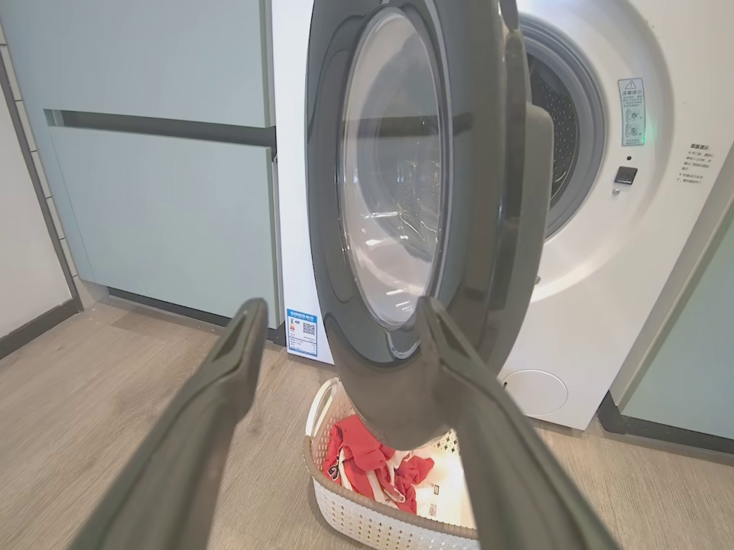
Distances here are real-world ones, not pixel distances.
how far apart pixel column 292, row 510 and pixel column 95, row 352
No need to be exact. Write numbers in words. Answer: Six hundred twenty-five millimetres
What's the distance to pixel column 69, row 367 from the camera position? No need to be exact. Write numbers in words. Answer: Eight hundred nineteen millimetres
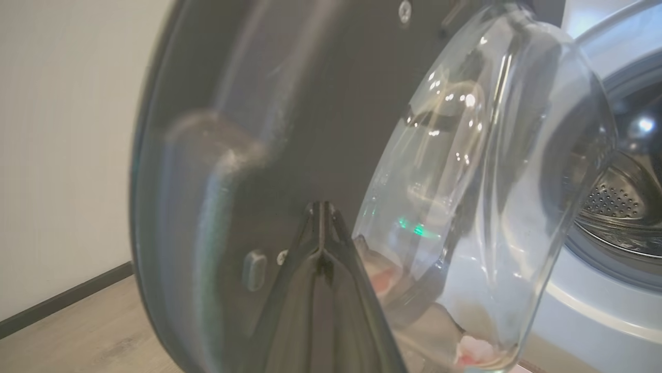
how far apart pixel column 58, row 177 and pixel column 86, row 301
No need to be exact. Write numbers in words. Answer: Three hundred thirty-five millimetres
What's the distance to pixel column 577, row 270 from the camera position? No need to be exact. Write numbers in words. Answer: Four hundred one millimetres
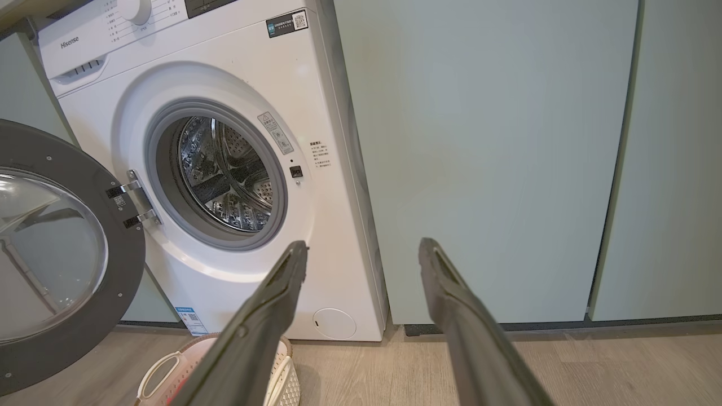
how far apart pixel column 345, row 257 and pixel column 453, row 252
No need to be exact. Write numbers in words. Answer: Two hundred twenty-three millimetres
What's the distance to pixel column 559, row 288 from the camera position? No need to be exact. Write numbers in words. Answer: Five hundred fifty-one millimetres
